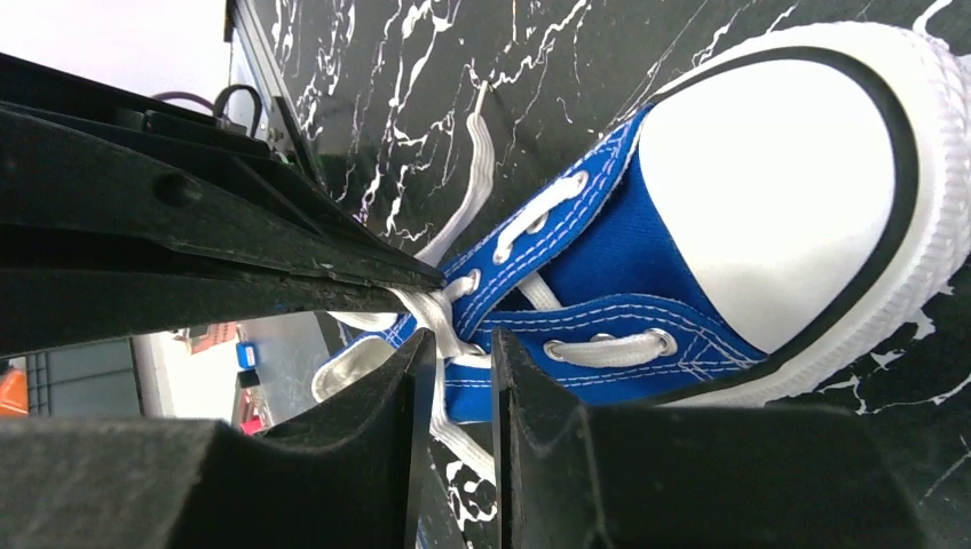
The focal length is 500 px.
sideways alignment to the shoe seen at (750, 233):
2.6 in to the right
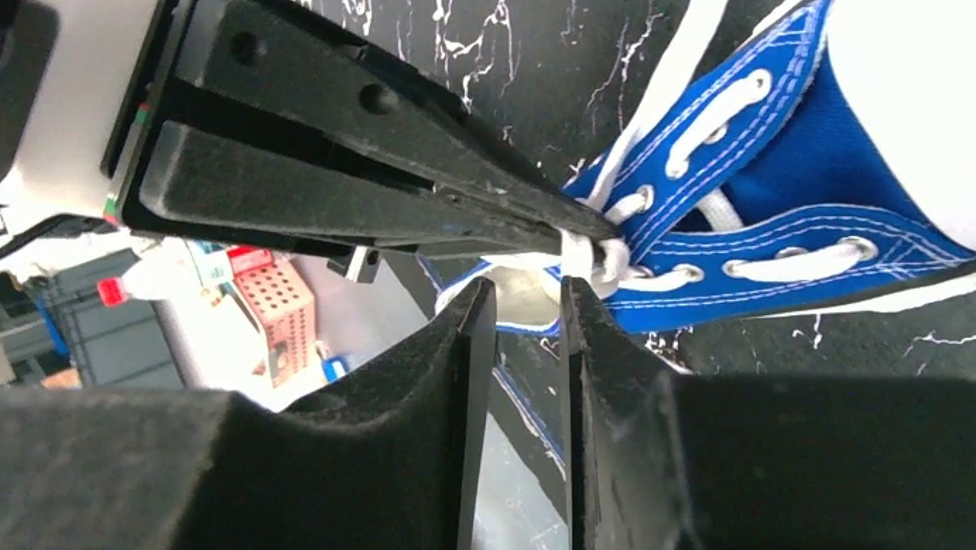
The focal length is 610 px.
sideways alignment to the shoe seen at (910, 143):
3.4 in to the right
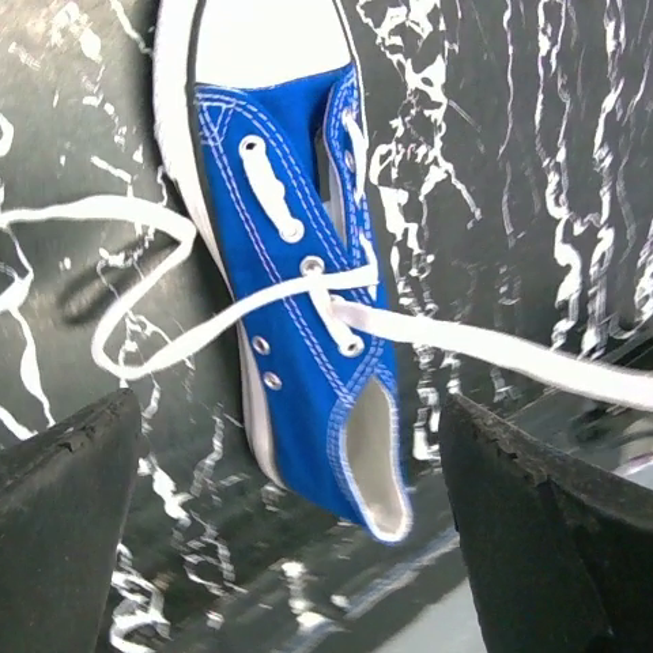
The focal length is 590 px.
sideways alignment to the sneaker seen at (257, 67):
0.5 in to the left
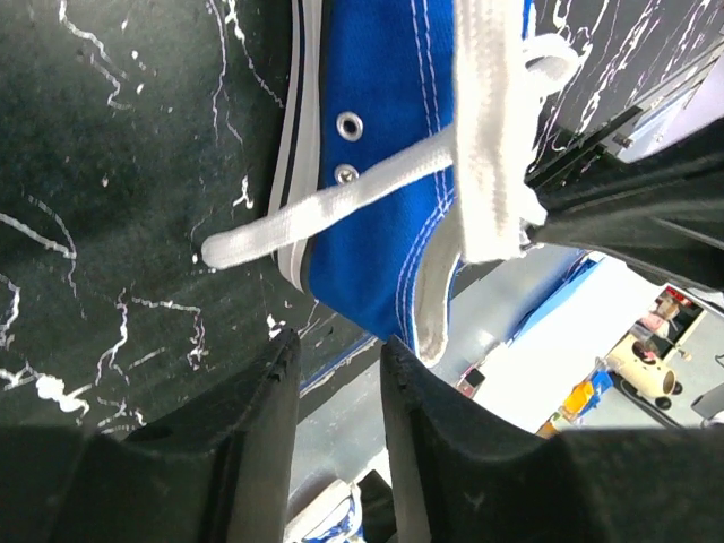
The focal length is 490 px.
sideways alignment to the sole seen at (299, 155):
0.5 in to the left
